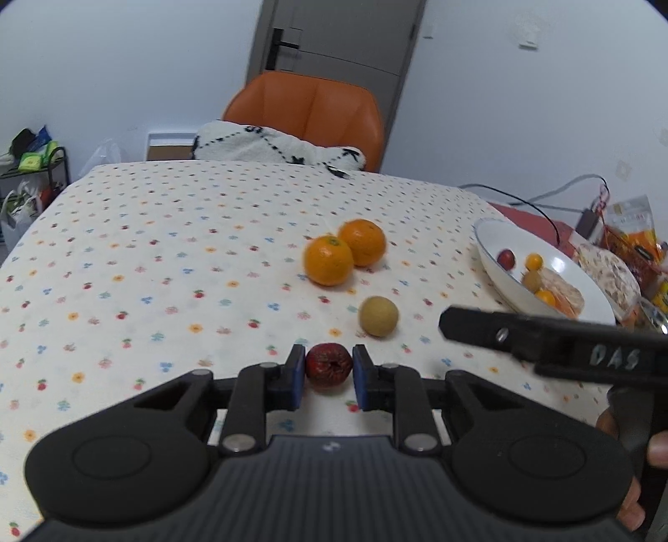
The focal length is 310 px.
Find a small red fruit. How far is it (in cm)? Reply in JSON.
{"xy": [328, 360], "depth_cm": 14.5}
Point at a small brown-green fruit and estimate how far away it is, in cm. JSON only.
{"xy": [379, 315], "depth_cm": 19.8}
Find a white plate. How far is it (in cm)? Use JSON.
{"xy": [495, 236], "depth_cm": 35.3}
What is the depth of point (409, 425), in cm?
6.8
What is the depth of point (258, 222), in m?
0.303
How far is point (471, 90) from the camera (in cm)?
111.1
